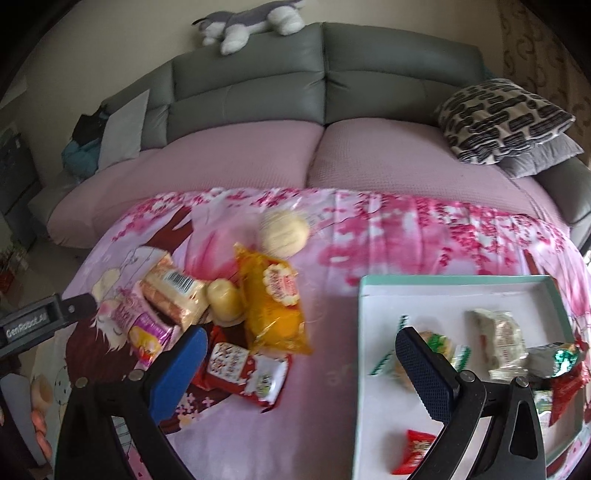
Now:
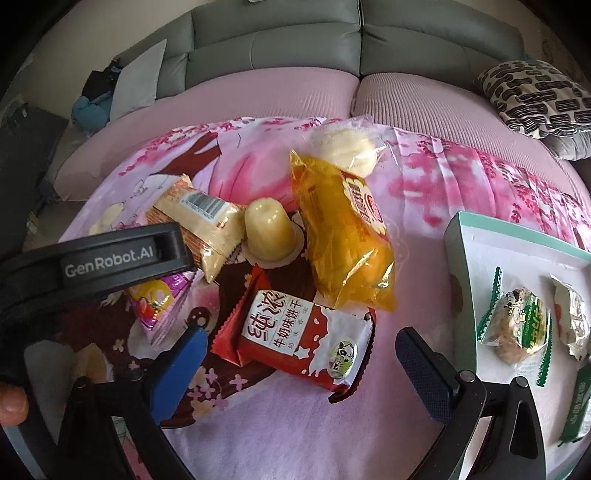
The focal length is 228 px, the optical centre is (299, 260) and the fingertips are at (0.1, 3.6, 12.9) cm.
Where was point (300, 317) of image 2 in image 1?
[241, 360]
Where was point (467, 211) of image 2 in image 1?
[387, 266]
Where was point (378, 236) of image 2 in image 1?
[286, 308]
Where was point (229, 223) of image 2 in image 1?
[197, 295]
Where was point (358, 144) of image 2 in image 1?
[290, 227]
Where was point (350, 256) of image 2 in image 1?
[264, 324]
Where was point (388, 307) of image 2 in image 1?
[305, 352]
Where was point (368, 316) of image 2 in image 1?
[284, 359]
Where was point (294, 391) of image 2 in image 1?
[243, 407]
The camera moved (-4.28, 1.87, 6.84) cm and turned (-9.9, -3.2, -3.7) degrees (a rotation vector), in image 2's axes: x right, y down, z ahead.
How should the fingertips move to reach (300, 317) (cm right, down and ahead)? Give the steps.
Match in image 1: (241, 360)
Lens distortion: too large to triangulate
Depth ~ 11.3 cm
Right of the camera = (x - centre x) * depth / focal length = (300 - 299) * 11.3 / 228 = 0.0 cm
Down from the camera = (y - centre y) * depth / focal length = (317 - 260) * 11.3 / 228 = 2.8 cm
From the fingertips = (right, down, depth) - fingertips = (0.0, 2.8, 11.3) - (0.1, 3.6, 12.9) = (-0.1, -0.8, -1.6) cm
Between the fingers? maybe
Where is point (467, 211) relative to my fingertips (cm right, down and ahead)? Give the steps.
Match in image 1: (387, 266)
Lens distortion: too large to triangulate
Depth ~ 16.7 cm
Right of the camera ~ 15.7 cm
Down from the camera ~ -4.7 cm
From the fingertips = (right, down, depth) - fingertips = (15.7, -4.7, 16.7) - (0.1, 3.6, 12.9) = (15.6, -8.3, 3.8) cm
Between the fingers? no
